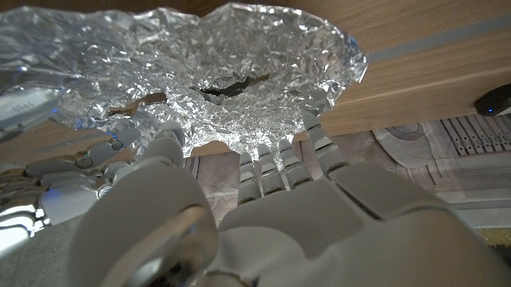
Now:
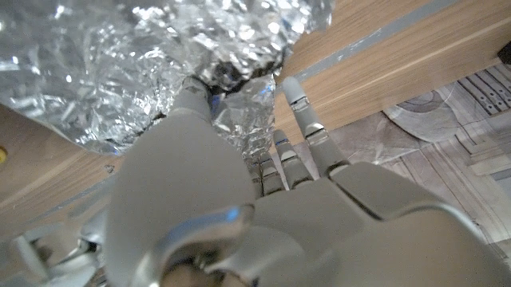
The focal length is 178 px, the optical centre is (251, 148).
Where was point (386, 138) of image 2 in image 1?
[368, 155]
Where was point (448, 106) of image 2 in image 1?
[427, 140]
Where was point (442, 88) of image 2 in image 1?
[426, 123]
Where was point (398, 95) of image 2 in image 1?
[387, 119]
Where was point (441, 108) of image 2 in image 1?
[421, 140]
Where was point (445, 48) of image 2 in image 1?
[427, 85]
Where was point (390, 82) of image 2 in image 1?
[379, 104]
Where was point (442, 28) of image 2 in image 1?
[424, 66]
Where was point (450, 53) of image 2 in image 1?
[432, 91]
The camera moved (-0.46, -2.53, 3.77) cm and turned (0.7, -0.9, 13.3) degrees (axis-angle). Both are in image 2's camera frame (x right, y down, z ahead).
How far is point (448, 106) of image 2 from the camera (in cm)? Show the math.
Match in image 1: (427, 140)
Lens distortion: small
Without the rotation = (427, 140) rotated by (-0.7, 0.9, -13.3) degrees = (426, 101)
Parallax in x = 426 − 448 = -22 px
Pixels from centre = 426 − 251 = 175 px
Depth = (focal length × move right − pixels from centre × move ahead) ÷ parallax = (178 × (-0.46) − 175 × 3.77) ÷ (-22) = (-81.88 − 659.75) ÷ (-22) = -741.63 ÷ (-22) = 33.7 cm
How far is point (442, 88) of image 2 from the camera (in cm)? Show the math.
Match in image 1: (426, 123)
Lens distortion: small
Without the rotation = (426, 123) rotated by (-0.7, 0.9, -13.3) degrees = (421, 84)
Parallax in x = 421 − 442 = -21 px
Pixels from centre = 421 − 251 = 170 px
Depth = (focal length × move right − pixels from centre × move ahead) ÷ parallax = (178 × (-0.46) − 170 × 3.77) ÷ (-21) = (-81.88 − 640.9) ÷ (-21) = -722.78 ÷ (-21) = 34.4 cm
